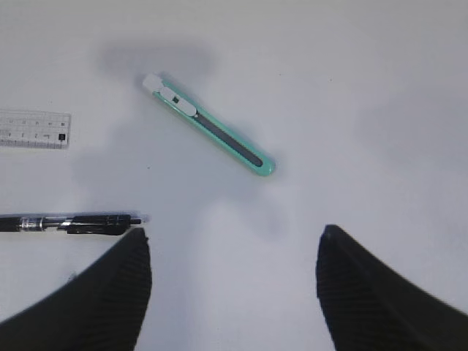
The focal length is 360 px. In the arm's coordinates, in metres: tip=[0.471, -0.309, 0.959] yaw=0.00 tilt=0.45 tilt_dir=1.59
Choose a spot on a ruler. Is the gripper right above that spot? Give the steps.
Ruler: at (34, 129)
Where the gripper would land: (230, 198)
Gap right in the image ~ -0.161 m
Gap up in the image ~ 0.058 m
Image right, in the arm's axes = (cos(yaw), sin(yaw)) = (cos(0.00), sin(0.00)) = (1.000, 0.000)
Image up, in the arm's axes = (-sin(yaw), cos(yaw)) = (0.000, 1.000)
Move = gap right * image right + gap up * image up = -0.161 * (1.000, 0.000) + 0.058 * (0.000, 1.000) = (-0.161, 0.058) m
Goal = tip + move = (0.471, -0.309) + (-0.161, 0.058) = (0.310, -0.251) m
Distance to move = sqrt((-0.161)**2 + 0.058**2) = 0.171 m
Lined up (within 0.02 m)? 0.171 >= 0.02, so no
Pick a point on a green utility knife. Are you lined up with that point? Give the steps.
Green utility knife: at (228, 139)
Where the gripper would land: (230, 198)
Gap right in the image ~ -0.002 m
Gap up in the image ~ 0.048 m
Image right, in the arm's axes = (cos(yaw), sin(yaw)) = (cos(0.00), sin(0.00)) = (1.000, 0.000)
Image up, in the arm's axes = (-sin(yaw), cos(yaw)) = (0.000, 1.000)
Move = gap right * image right + gap up * image up = -0.002 * (1.000, 0.000) + 0.048 * (0.000, 1.000) = (-0.002, 0.048) m
Goal = tip + move = (0.471, -0.309) + (-0.002, 0.048) = (0.469, -0.261) m
Distance to move = sqrt((-0.002)**2 + 0.048**2) = 0.048 m
Lined up (within 0.02 m)? 0.048 >= 0.02, so no
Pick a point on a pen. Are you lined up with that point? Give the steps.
Pen: at (106, 224)
Where the gripper would land: (230, 198)
Gap right in the image ~ -0.097 m
Gap up in the image ~ -0.019 m
Image right, in the arm's axes = (cos(yaw), sin(yaw)) = (cos(0.00), sin(0.00)) = (1.000, 0.000)
Image up, in the arm's axes = (-sin(yaw), cos(yaw)) = (0.000, 1.000)
Move = gap right * image right + gap up * image up = -0.097 * (1.000, 0.000) + (-0.019) * (0.000, 1.000) = (-0.097, -0.019) m
Goal = tip + move = (0.471, -0.309) + (-0.097, -0.019) = (0.374, -0.328) m
Distance to move = sqrt((-0.097)**2 + (-0.019)**2) = 0.099 m
Lined up (within 0.02 m)? 0.099 >= 0.02, so no
